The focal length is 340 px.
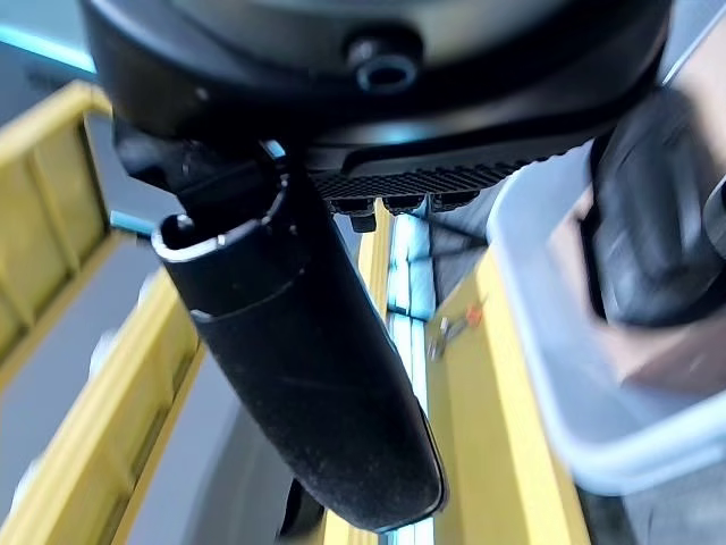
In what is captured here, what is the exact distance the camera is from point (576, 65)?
0.047 m

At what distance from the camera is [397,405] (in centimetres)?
7.2

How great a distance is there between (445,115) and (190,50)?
36mm

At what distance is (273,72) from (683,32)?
578 millimetres

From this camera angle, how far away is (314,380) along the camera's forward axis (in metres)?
0.064

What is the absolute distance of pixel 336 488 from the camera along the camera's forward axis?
0.078 meters

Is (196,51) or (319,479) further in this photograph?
(319,479)

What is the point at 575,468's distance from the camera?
0.309 metres

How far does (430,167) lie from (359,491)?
72 millimetres

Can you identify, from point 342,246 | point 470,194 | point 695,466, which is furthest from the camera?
point 695,466

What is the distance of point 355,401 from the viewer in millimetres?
67

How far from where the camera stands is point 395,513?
0.083 m

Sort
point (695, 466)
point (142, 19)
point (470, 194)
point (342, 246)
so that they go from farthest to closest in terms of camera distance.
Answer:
1. point (695, 466)
2. point (470, 194)
3. point (342, 246)
4. point (142, 19)

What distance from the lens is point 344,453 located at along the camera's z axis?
72mm

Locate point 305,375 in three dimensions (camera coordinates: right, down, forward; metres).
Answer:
(-0.011, 0.017, 0.064)

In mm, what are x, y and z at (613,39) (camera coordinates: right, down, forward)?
(33, -32, 44)

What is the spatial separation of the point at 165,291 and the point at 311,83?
25.17 inches

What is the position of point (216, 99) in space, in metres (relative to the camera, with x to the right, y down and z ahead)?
(-0.021, -0.026, 0.048)

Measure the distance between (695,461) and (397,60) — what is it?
35.5 cm

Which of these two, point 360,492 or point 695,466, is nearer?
point 360,492

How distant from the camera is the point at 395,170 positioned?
6.6 cm

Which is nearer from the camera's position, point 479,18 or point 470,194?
point 479,18

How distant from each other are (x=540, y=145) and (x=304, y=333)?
0.172 feet
